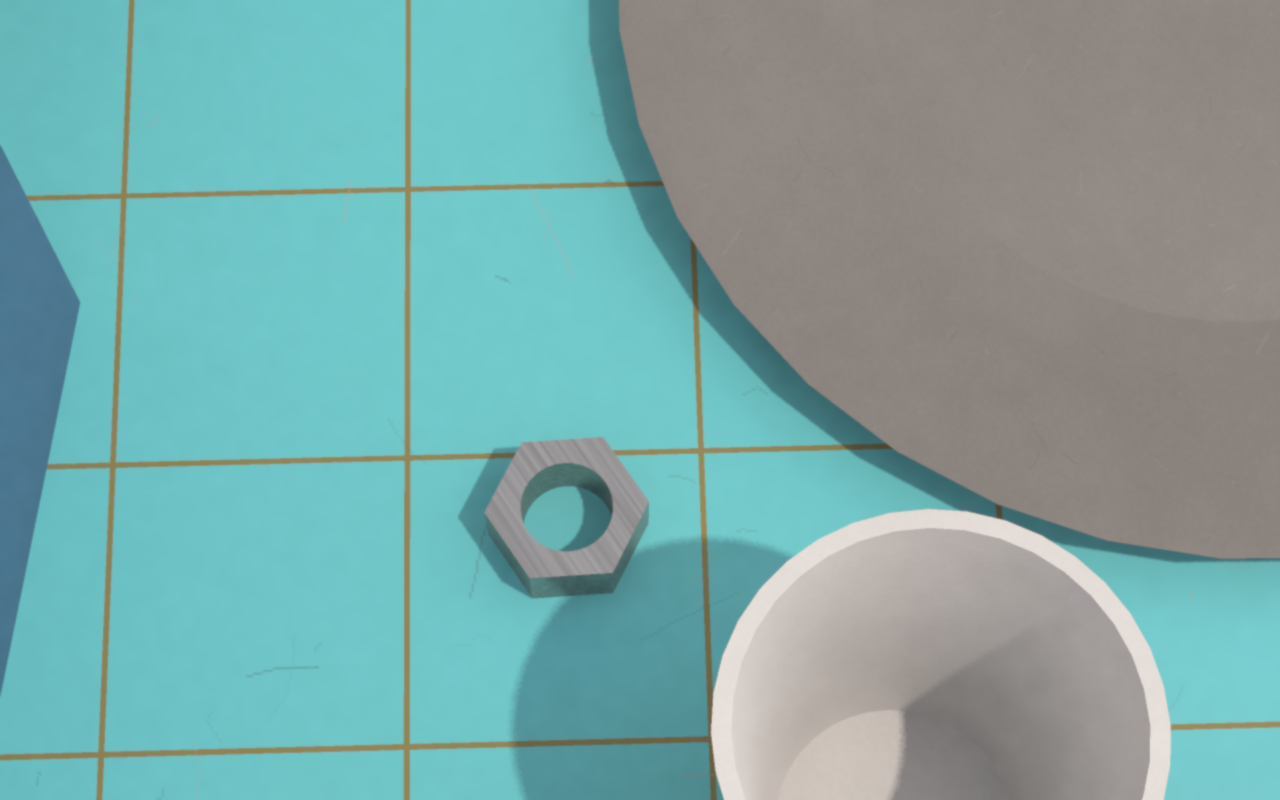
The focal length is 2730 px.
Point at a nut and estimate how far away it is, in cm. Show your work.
Pixel: (551, 473)
Edge pixels: (486, 523), (648, 512)
Apparent span = sqrt((648 - 486)^2 + (523 - 512)^2) = 162 px
Actual span ≈ 2.9 cm
Distance from the camera = focal length * actual span / apparent span = 2730 * 2.9 / 162 = 48.9 cm
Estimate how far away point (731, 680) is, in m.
0.411
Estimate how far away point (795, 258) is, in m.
0.508
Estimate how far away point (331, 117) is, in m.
0.532
